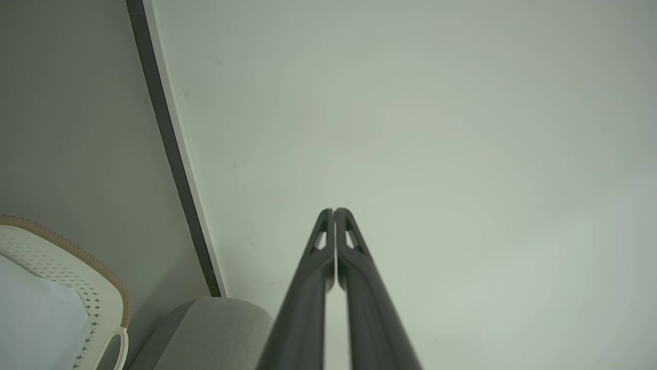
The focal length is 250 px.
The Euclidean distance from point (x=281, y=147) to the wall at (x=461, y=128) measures 49.6 cm.
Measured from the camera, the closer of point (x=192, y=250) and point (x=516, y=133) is point (x=516, y=133).
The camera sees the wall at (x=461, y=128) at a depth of 66.6 cm.
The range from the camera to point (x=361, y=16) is 55.8 cm.
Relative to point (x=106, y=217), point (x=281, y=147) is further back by 17.2 cm.
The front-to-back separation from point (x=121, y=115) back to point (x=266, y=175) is 18.2 cm.
